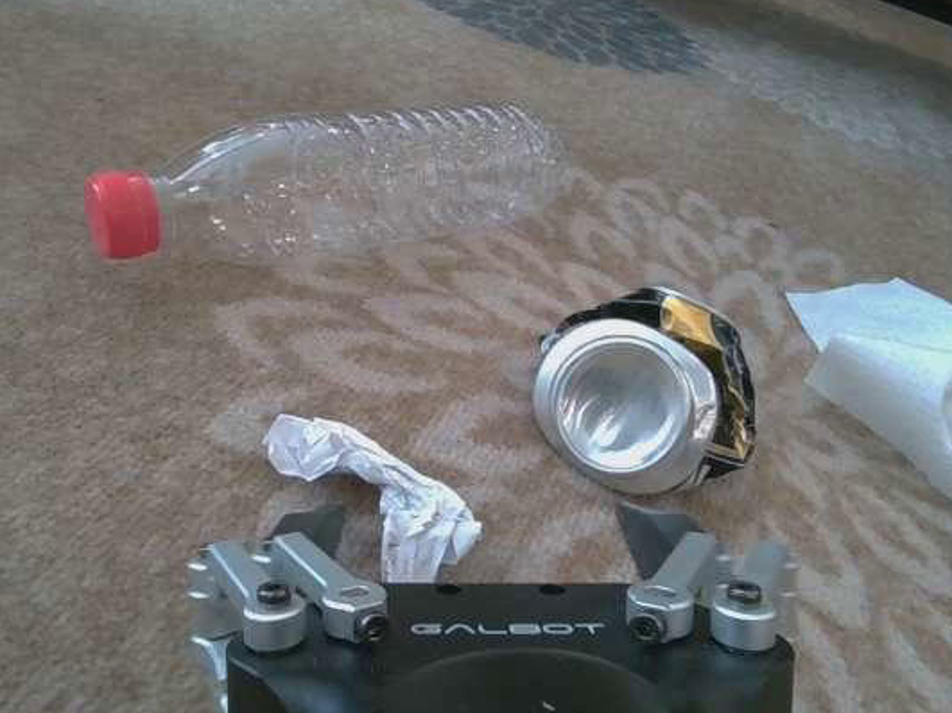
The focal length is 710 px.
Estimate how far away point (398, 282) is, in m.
0.328
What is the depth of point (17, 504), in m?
0.202
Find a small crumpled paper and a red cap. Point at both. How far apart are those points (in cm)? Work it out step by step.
Small crumpled paper: pixel (359, 464), depth ≈ 23.0 cm
Red cap: pixel (124, 215), depth ≈ 25.4 cm
Offset across the image ≈ 12.4 cm
Depth offset = 25.4 - 23.0 = 2.4 cm
Total distance = √(offset across the image² + depth offset²) = √(12.4² + 2.4²) = 12.6 cm
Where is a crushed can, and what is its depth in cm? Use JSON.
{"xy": [637, 402], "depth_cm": 24.7}
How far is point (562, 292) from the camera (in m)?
0.355
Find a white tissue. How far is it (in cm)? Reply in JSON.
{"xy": [924, 393], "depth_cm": 31.3}
